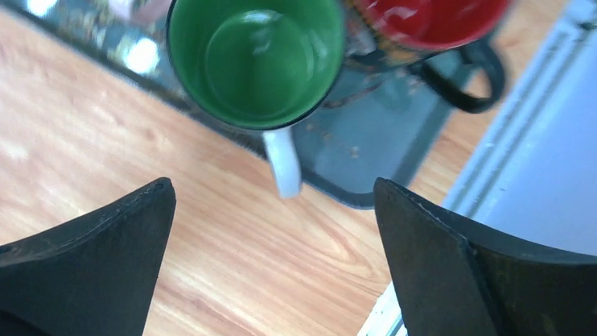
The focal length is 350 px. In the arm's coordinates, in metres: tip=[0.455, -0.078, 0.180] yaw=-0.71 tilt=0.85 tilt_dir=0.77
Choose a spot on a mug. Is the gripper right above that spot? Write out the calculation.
Mug: at (256, 21)
Spot straight below the gripper: (254, 158)
Offset right in the image ≈ -0.001 m
Offset up in the image ≈ 0.096 m
Image right, in the arm's axes = (cos(yaw), sin(yaw)) = (cos(-0.71), sin(-0.71)) = (0.758, -0.652)
Image up, in the arm's axes = (-sin(yaw), cos(yaw)) = (0.652, 0.758)
Move = offset right × image right + offset up × image up = -0.001 × (0.758, -0.652) + 0.096 × (0.652, 0.758) = (0.062, 0.073) m
New position = tip + move = (0.455, -0.078) + (0.062, 0.073) = (0.517, -0.005) m
Length of the move = √(0.062² + 0.073²) = 0.096 m
Lined up (within 0.02 m)? 0.096 ≥ 0.02, so no
